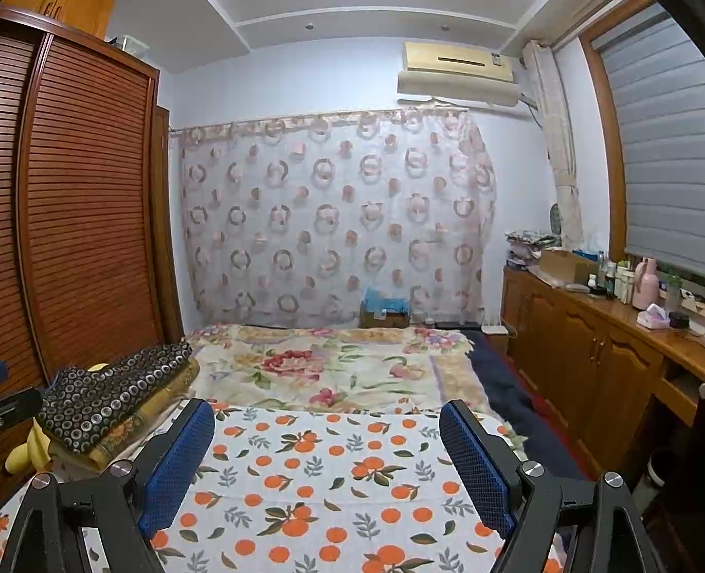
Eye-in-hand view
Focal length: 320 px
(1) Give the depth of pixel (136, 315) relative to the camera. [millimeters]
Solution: 1165 millimeters.
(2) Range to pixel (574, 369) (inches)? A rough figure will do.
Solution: 45 inches.
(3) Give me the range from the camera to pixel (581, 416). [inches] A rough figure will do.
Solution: 40 inches.
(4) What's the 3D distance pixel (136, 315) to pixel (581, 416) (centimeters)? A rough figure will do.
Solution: 198 centimeters.
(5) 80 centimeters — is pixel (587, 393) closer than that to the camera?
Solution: Nope.
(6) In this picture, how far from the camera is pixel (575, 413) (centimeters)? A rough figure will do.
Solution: 107 centimeters.
